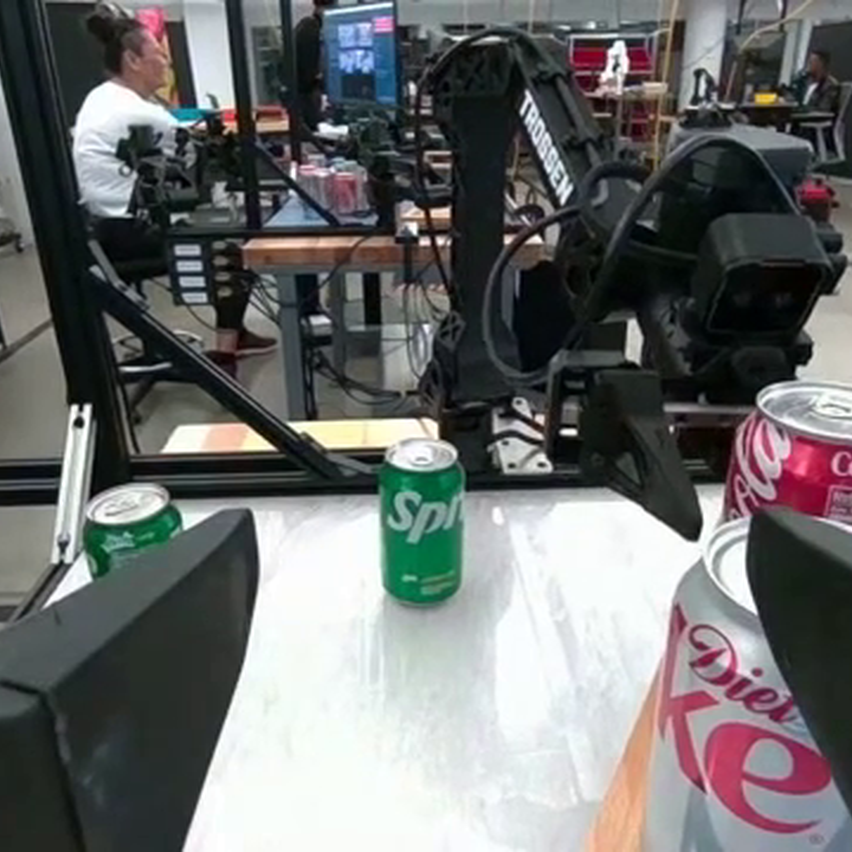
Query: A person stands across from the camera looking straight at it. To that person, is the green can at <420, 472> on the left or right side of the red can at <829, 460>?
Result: right
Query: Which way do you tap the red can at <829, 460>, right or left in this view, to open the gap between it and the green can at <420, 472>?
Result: right
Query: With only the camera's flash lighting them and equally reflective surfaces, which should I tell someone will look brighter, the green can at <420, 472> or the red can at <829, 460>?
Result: the red can
